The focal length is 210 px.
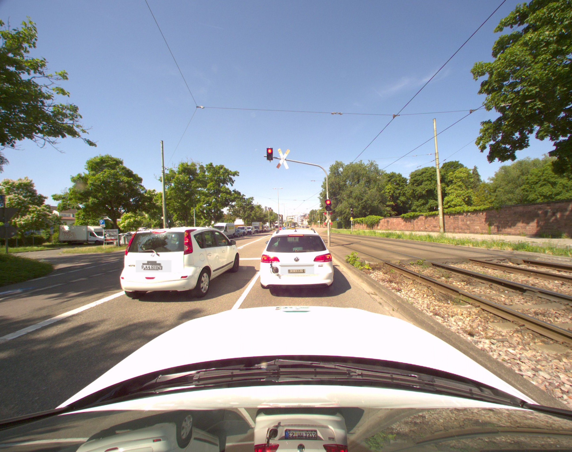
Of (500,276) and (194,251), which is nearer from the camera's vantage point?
(194,251)

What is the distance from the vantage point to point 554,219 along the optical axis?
11.9 metres

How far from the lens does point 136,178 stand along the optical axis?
26.2 meters

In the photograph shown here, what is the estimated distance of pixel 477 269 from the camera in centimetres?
666

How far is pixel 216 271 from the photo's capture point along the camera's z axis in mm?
5504

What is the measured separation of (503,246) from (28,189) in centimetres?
4949

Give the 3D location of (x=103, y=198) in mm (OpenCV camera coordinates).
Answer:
(-19569, -2732, 22460)

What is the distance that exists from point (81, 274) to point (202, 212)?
92.4 feet

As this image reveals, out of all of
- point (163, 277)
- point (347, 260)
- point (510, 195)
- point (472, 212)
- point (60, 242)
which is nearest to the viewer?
point (163, 277)

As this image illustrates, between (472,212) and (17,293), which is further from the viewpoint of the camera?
(472,212)

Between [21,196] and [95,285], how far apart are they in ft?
124

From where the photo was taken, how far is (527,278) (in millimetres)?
5537

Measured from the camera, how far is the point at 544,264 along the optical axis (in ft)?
21.9

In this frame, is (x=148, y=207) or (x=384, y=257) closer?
(x=384, y=257)

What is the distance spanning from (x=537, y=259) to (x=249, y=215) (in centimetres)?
5146

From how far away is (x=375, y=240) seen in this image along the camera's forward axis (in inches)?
686

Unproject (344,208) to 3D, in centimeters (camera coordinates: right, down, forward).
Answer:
(1310, -378, 5184)

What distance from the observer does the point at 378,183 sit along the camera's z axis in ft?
190

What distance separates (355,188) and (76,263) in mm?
48065

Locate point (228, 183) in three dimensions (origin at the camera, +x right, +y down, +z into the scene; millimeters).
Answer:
(-10259, -6761, 36006)

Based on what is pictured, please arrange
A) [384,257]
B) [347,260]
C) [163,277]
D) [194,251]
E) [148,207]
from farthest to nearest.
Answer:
1. [148,207]
2. [384,257]
3. [347,260]
4. [194,251]
5. [163,277]

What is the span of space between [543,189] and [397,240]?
5898 cm

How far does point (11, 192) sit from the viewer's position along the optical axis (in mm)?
28258
